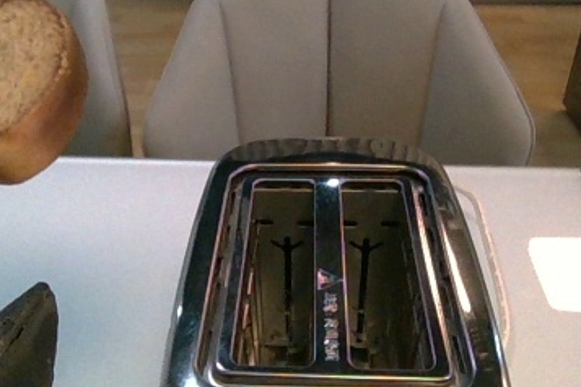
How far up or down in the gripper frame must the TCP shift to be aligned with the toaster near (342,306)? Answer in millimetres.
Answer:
137 down
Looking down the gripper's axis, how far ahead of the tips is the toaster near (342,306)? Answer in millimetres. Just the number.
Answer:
152
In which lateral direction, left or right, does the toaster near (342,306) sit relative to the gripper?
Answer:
right
